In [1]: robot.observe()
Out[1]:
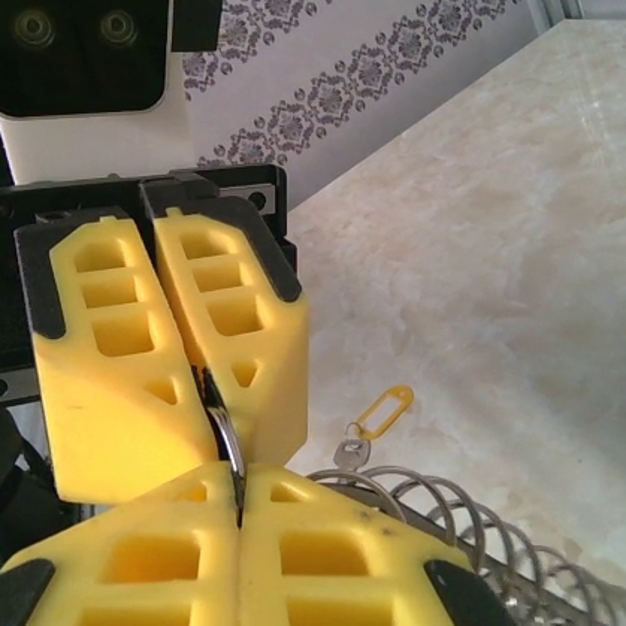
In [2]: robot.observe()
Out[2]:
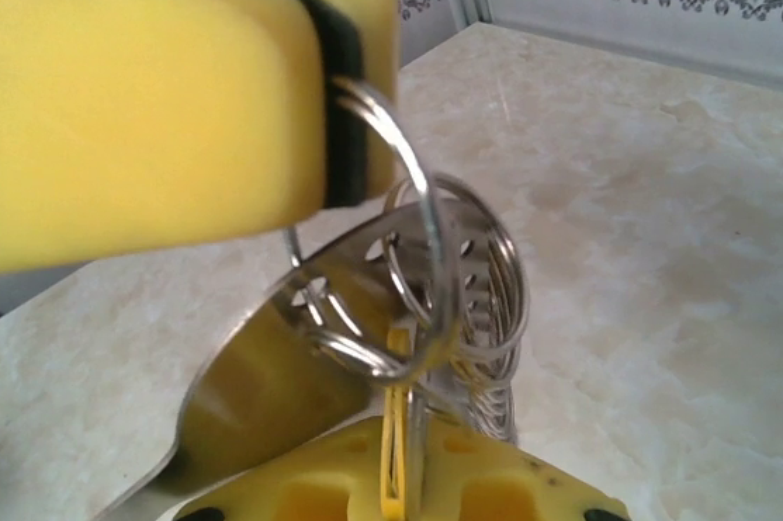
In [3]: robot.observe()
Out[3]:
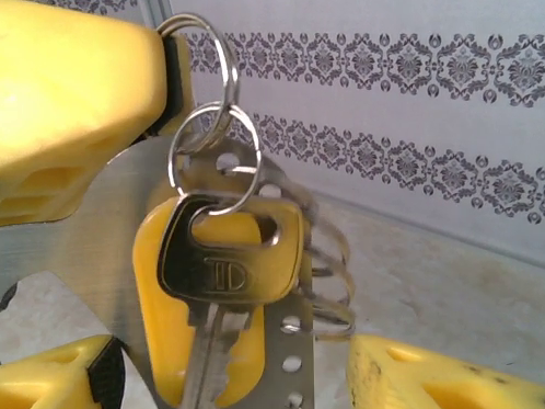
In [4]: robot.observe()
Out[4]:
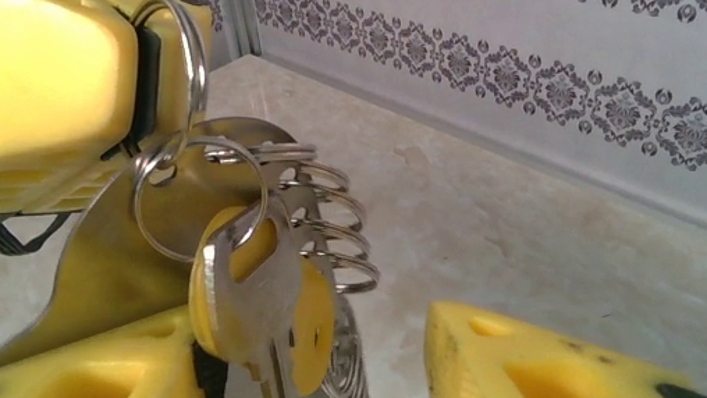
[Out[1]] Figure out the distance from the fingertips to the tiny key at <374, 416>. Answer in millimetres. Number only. 330
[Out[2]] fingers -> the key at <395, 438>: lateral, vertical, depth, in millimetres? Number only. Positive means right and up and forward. [-2, 19, -17]
